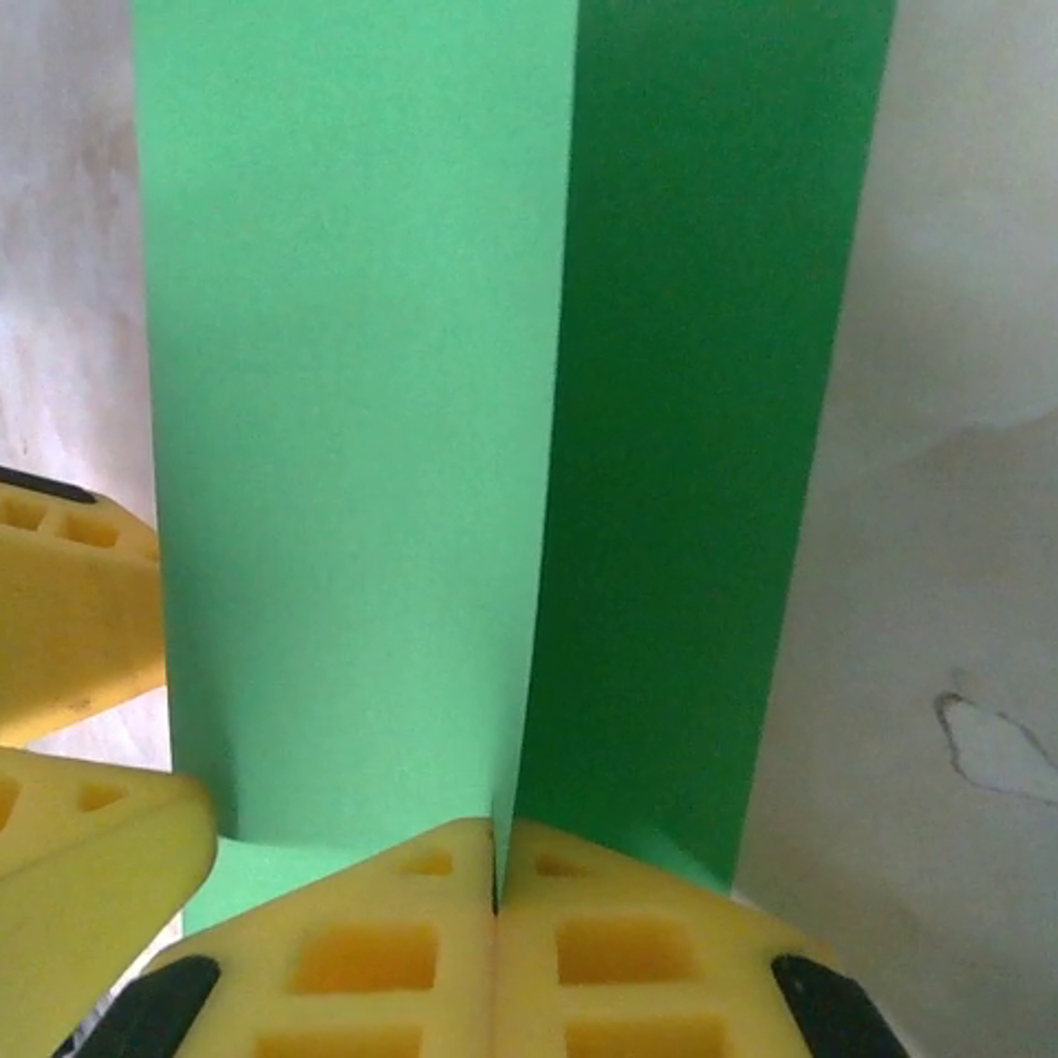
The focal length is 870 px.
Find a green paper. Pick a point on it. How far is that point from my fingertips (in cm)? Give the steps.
Where the fingertips would meet: pixel (491, 866), depth ~ 9.3 cm
Green paper: pixel (721, 120), depth ~ 7.3 cm
Ahead = object depth - fingertip depth = 7.3 - 9.3 = -2.0 cm
Right of the fingertips ~ 1.9 cm
Down from the fingertips ~ -7.1 cm
Total distance = sqrt(ahead**2 + right**2 + down**2) = sqrt((-2.0)**2 + 1.9**2 + (-7.1)**2) = 7.6 cm
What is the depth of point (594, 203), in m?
0.07
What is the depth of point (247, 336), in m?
0.10
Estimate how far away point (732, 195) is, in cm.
7.5
